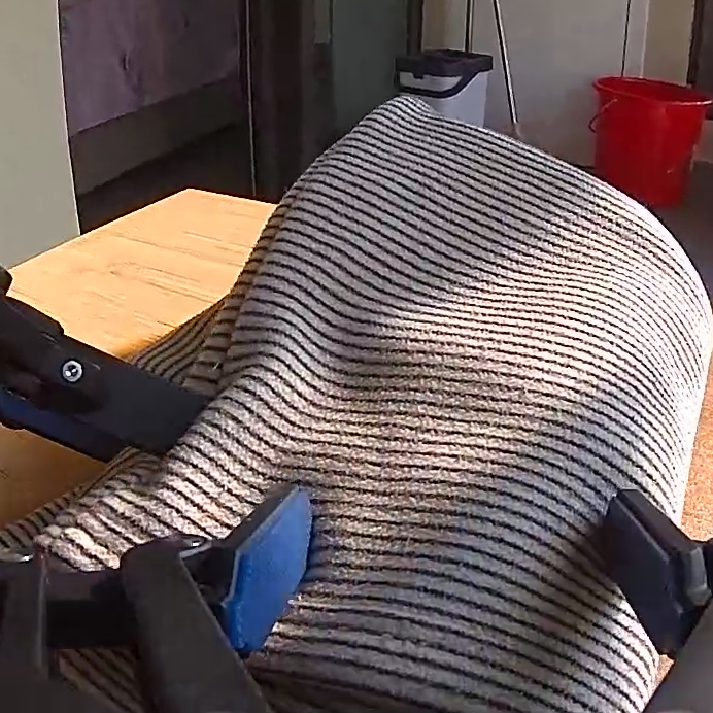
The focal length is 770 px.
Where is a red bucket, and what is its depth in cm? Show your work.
Location: (650, 122)
Edges: (592, 123), (693, 153)
Apparent size = √((693 − 592)² + (153 − 123)²) = 105 px
Real size ≈ 29.6 cm
Distance = focal length × real size / apparent size = 770 × 29.6 / 105 = 217.1 cm
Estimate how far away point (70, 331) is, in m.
0.329
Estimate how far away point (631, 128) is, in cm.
201.5
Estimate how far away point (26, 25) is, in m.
0.728
